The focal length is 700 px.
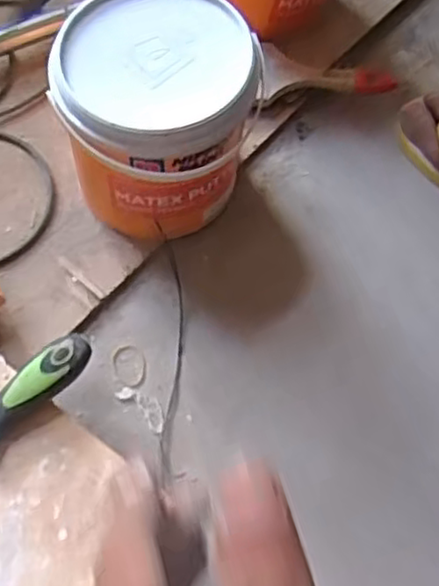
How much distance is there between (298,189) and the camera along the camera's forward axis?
0.666 m

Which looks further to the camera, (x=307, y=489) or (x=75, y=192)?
(x=75, y=192)

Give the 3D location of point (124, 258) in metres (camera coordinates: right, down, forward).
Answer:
(-0.084, -0.031, 0.609)

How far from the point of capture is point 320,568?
0.547 m

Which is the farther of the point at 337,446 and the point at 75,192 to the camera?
the point at 75,192

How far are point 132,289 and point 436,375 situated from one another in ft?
0.853

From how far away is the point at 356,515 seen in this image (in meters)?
0.561

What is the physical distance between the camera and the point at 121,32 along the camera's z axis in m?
0.501

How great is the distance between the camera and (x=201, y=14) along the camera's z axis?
51.6 centimetres

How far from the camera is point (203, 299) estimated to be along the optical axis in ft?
1.993

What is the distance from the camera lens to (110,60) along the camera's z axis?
19.57 inches

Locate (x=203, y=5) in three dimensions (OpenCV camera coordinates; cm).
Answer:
(-1.2, -22.2, 51.7)

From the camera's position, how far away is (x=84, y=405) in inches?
22.45

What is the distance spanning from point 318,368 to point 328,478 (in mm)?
84

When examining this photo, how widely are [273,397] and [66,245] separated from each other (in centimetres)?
22.1

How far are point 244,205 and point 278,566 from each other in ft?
1.685

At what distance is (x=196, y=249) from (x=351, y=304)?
0.469 ft

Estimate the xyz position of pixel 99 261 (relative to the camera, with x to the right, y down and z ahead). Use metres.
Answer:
(-0.105, -0.029, 0.608)

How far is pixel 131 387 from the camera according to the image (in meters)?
0.580

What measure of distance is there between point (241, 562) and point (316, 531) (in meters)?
0.421
